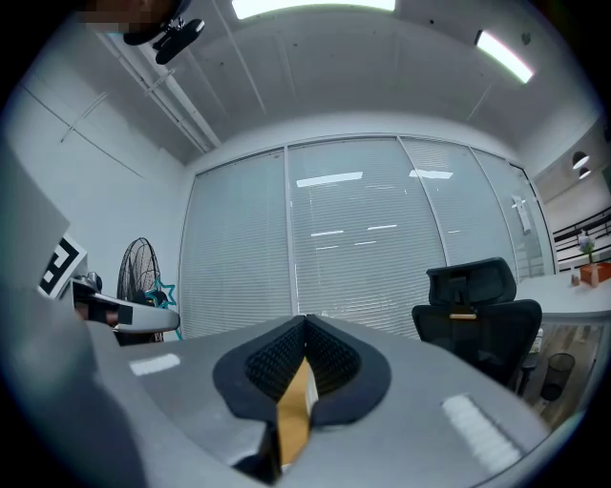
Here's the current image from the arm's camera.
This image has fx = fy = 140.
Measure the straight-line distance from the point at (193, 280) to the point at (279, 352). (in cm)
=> About 141.4 centimetres.
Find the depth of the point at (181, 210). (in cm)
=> About 127.9 centimetres.
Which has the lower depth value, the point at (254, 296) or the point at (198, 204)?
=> The point at (254, 296).
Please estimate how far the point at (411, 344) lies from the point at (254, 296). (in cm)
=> About 104.4 centimetres.
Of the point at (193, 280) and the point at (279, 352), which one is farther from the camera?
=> The point at (193, 280).
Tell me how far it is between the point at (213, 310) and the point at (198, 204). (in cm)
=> About 105.1 centimetres.
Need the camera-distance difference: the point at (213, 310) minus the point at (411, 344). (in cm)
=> About 92.1 centimetres.
